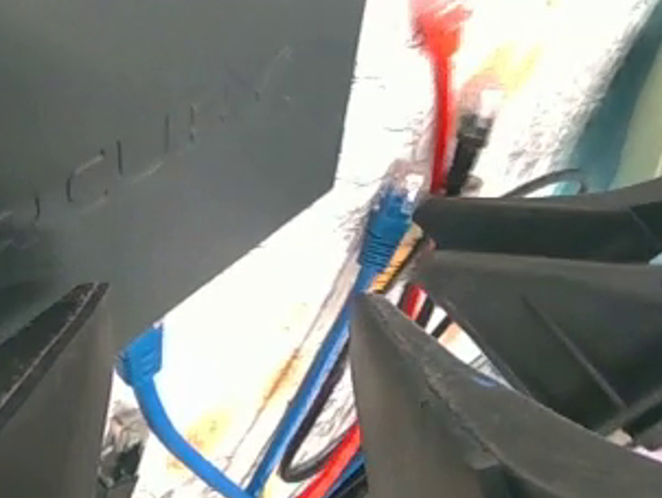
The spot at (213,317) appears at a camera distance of 10 in.
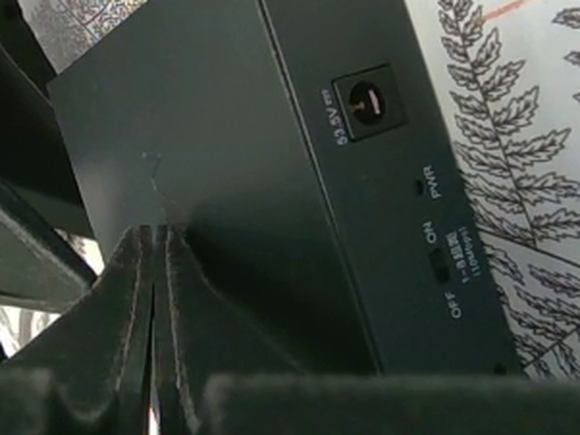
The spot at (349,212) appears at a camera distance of 4 in.
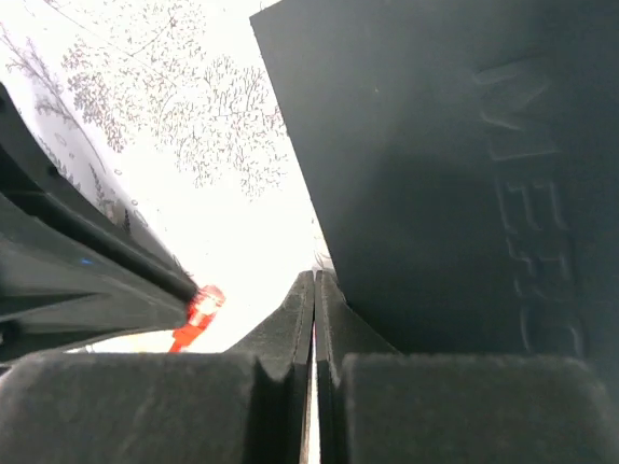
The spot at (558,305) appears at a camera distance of 3 in.
